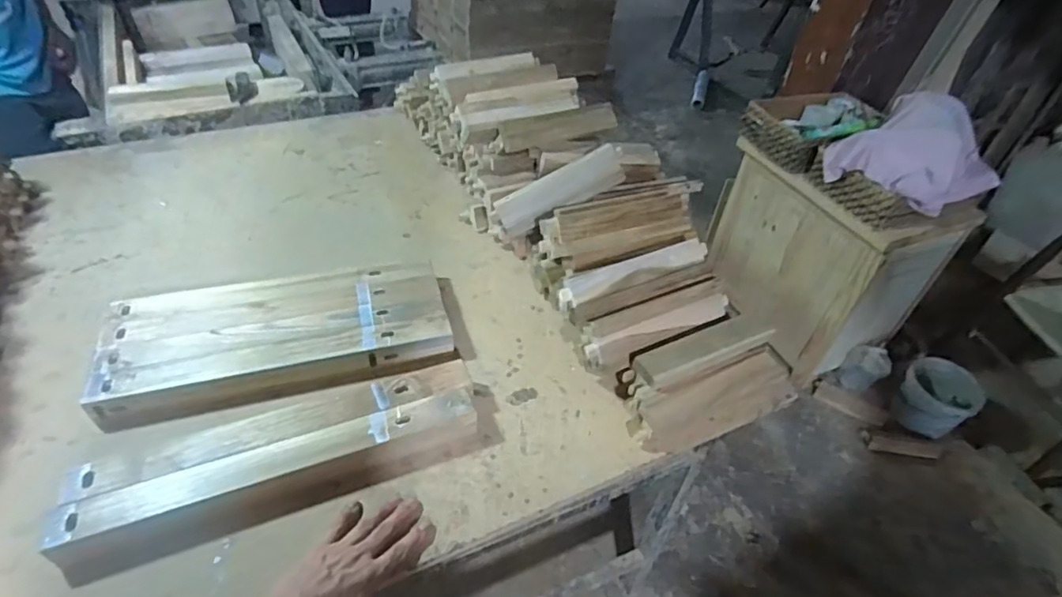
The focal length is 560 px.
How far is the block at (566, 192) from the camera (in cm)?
91.8
